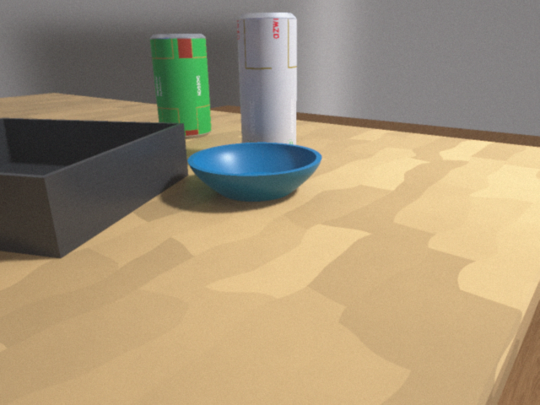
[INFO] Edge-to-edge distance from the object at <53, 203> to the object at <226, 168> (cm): 1.9 cm
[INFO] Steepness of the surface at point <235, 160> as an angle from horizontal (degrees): 49°
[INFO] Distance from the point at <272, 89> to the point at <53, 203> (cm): 21.5 cm
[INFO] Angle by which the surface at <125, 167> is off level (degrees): 90°
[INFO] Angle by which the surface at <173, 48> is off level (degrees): 90°
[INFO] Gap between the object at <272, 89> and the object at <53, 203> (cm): 5.9 cm
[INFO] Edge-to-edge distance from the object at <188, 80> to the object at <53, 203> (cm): 13.8 cm
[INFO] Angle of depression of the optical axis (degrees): 20°
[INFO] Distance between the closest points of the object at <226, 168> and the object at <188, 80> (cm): 16.5 cm
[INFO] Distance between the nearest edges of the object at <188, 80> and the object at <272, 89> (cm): 11.9 cm
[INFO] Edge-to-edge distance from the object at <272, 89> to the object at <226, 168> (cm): 1.0 cm
